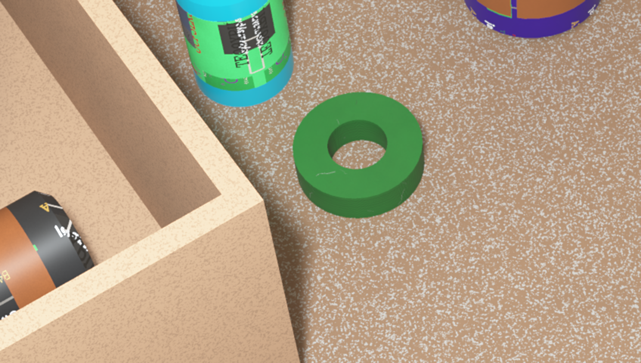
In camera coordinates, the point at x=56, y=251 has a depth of 102 cm.
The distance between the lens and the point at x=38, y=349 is 87 cm.
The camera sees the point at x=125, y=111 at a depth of 100 cm.
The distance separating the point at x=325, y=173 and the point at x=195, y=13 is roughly 11 cm.
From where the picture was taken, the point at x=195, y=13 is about 107 cm away.
